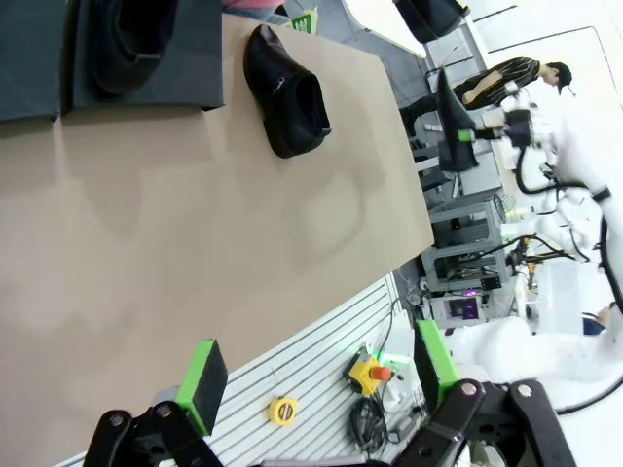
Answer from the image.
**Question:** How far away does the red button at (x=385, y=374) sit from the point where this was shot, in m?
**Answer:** 0.795 meters

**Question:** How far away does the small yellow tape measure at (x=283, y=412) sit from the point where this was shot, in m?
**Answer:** 0.671 meters

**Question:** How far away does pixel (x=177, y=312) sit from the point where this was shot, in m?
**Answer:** 0.430 meters

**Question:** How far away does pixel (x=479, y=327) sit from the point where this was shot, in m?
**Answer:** 0.841 meters

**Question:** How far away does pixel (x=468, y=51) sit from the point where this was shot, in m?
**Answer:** 3.812 meters

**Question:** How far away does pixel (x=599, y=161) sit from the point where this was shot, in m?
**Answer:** 0.563 meters

